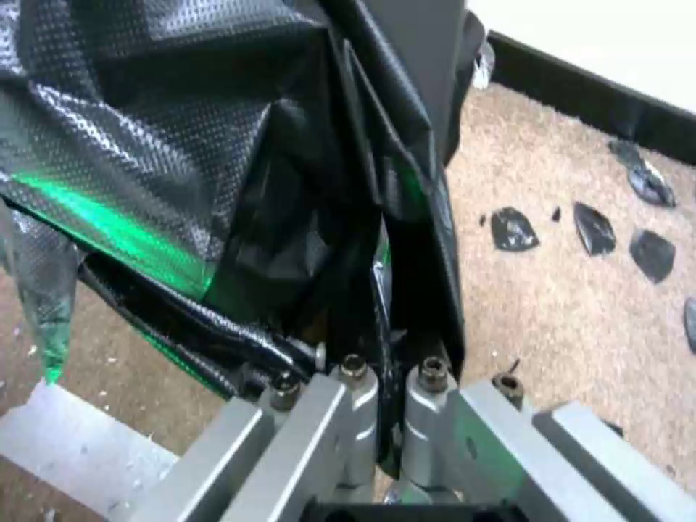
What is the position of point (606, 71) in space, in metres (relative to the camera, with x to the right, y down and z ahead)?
(0.357, -0.200, 0.489)

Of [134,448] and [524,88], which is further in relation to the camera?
[524,88]

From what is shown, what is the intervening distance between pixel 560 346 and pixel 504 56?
1.117ft

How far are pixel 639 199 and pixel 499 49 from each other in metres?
0.25

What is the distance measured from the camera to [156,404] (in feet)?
1.07

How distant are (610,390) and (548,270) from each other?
0.366 feet

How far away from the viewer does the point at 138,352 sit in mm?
340

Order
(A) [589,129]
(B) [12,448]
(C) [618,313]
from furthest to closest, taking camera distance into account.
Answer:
1. (A) [589,129]
2. (C) [618,313]
3. (B) [12,448]

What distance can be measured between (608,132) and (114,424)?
0.69m

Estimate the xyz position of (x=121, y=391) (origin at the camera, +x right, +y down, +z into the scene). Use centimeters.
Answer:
(-21.4, 9.1, 32.6)

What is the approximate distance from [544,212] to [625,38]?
20.2 cm

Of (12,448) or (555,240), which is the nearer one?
(12,448)

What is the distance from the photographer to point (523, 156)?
49.5 centimetres

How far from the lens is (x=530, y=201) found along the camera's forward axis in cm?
45.8

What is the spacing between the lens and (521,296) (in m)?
0.40

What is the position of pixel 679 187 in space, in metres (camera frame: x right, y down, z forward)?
(0.458, -0.078, 0.488)

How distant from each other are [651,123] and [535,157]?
0.572 feet

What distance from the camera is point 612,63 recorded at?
0.48m

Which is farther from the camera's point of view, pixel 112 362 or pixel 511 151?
pixel 511 151

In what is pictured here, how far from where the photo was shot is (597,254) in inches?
16.85

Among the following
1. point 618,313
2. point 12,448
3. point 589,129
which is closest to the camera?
point 12,448

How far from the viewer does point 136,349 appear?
1.119ft

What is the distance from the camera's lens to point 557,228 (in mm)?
443
